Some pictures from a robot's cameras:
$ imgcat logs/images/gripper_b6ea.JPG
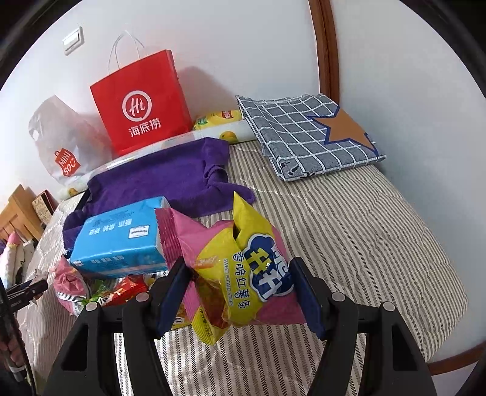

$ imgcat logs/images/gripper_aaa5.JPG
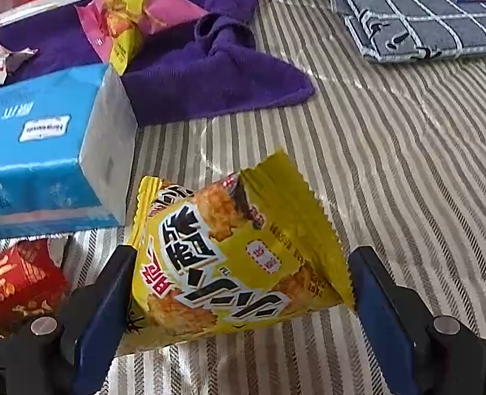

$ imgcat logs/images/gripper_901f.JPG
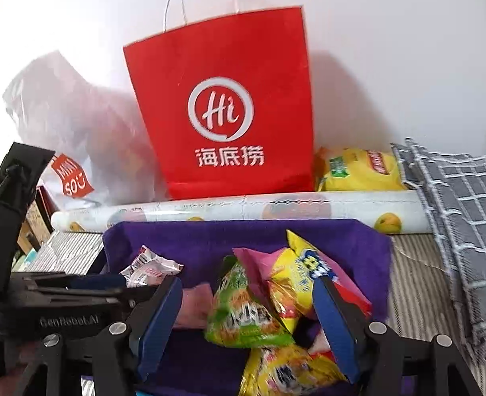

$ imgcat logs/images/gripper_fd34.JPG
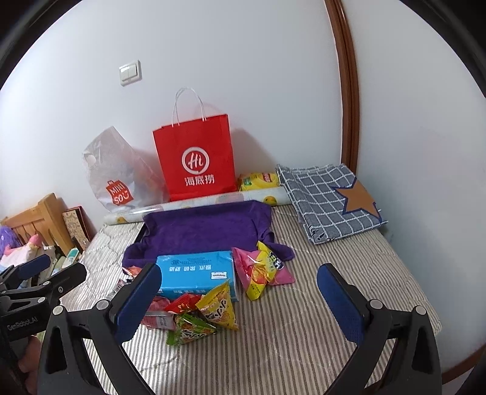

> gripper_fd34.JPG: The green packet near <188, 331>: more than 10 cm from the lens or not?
yes
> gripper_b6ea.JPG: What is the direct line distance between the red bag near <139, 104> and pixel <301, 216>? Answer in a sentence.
Going straight from the red bag near <139, 104> to pixel <301, 216> covers 44.5 cm.
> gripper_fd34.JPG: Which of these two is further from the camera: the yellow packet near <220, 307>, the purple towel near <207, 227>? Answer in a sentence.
Between the yellow packet near <220, 307> and the purple towel near <207, 227>, the more distant from the lens is the purple towel.
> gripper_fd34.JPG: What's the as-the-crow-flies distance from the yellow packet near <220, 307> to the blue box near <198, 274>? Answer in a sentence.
A string stretched from the yellow packet near <220, 307> to the blue box near <198, 274> would measure 8.0 cm.
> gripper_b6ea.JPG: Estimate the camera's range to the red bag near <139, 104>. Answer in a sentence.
The z-distance from the camera to the red bag near <139, 104> is 35.9 cm.
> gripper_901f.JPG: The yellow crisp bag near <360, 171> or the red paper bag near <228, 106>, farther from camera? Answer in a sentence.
Of the yellow crisp bag near <360, 171> and the red paper bag near <228, 106>, the one farther from the camera is the yellow crisp bag.
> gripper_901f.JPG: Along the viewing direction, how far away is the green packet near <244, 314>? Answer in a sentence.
The estimated depth of the green packet near <244, 314> from the camera is 17.4 cm.
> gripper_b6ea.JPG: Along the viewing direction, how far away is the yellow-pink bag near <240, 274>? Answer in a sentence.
The yellow-pink bag near <240, 274> sits 8.7 cm from the camera.
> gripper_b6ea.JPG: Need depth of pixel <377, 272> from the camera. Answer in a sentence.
Along the camera's viewing axis, pixel <377, 272> is 16.8 cm out.
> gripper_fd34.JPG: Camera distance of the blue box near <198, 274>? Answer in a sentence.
The camera sees the blue box near <198, 274> at a depth of 30.2 cm.
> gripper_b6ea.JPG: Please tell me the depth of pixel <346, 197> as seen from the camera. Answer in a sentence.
Pixel <346, 197> appears at a camera distance of 26.0 cm.
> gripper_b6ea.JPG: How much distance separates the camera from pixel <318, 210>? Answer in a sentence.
Looking through the camera, pixel <318, 210> is about 25.2 cm away.
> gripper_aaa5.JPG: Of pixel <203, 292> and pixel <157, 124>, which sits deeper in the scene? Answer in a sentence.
Depth comparison of pixel <203, 292> and pixel <157, 124>: the farther is pixel <157, 124>.
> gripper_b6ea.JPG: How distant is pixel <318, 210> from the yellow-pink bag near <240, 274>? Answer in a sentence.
Pixel <318, 210> lies at a distance from the yellow-pink bag near <240, 274> of about 20.3 cm.
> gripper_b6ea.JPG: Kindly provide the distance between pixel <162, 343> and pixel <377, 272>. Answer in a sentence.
The actual distance between pixel <162, 343> and pixel <377, 272> is close to 25.3 cm.
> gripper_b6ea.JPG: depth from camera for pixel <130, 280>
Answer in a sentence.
Pixel <130, 280> lies at roughly 16.3 cm from the camera.
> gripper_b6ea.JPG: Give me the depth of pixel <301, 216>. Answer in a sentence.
Pixel <301, 216> sits 24.8 cm from the camera.
